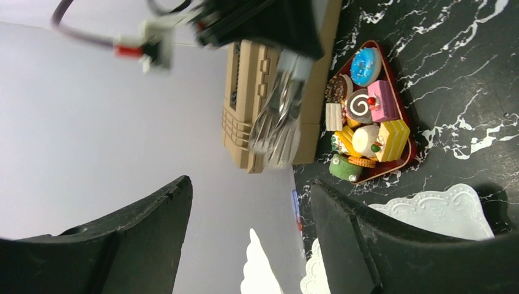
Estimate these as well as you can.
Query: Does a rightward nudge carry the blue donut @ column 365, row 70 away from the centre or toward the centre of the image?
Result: Away from the centre.
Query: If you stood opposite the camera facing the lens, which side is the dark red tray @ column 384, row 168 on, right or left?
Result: Left.
